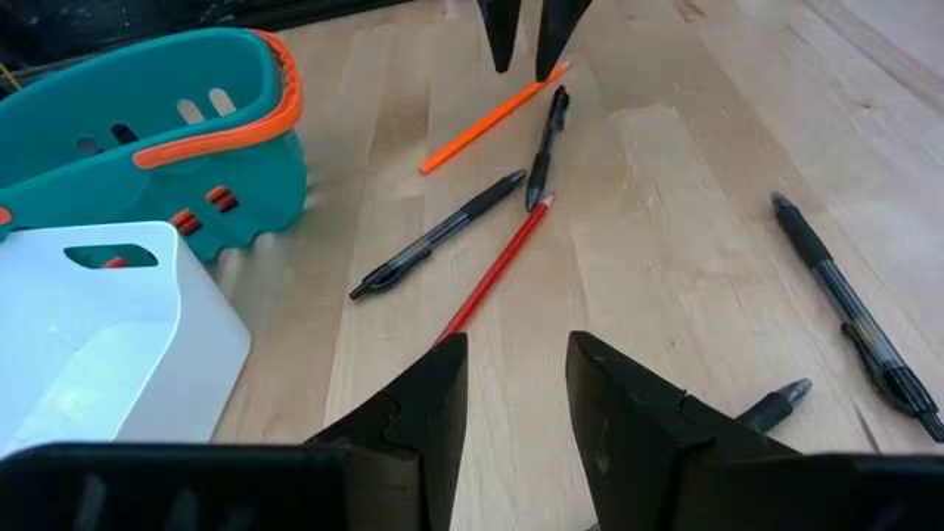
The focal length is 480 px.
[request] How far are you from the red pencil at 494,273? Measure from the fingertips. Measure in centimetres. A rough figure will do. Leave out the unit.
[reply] 17
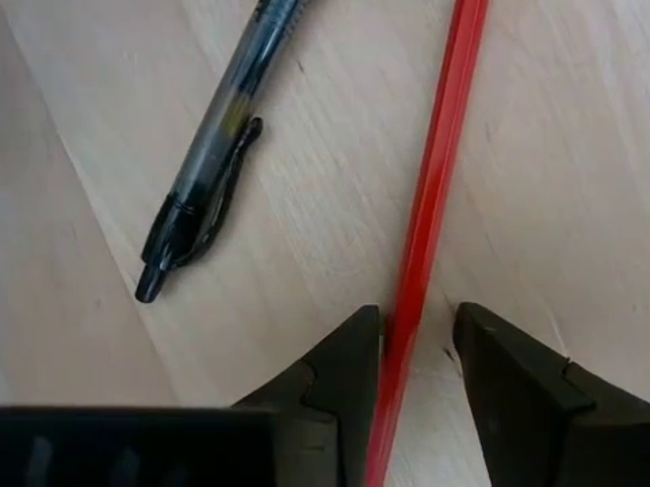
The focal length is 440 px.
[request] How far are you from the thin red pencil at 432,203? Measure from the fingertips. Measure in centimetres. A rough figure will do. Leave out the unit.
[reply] 3
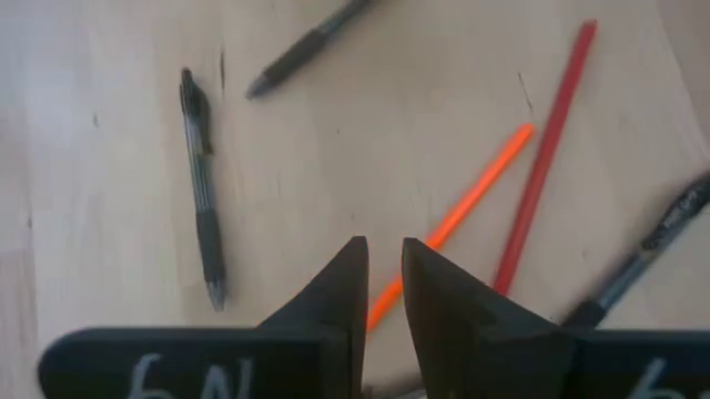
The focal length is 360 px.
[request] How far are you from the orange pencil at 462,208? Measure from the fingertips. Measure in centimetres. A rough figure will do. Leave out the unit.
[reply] 8
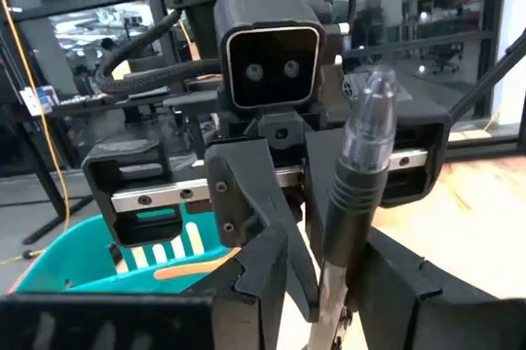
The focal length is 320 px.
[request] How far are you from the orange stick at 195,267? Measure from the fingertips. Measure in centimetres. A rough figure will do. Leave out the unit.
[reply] 22
